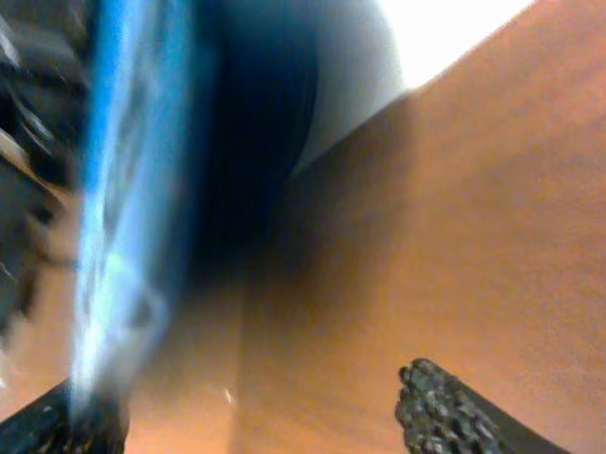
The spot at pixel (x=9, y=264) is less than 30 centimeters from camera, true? Yes.
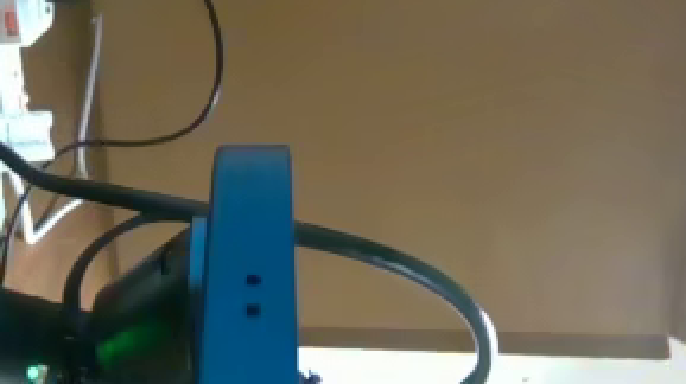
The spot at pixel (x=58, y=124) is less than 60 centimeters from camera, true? No.
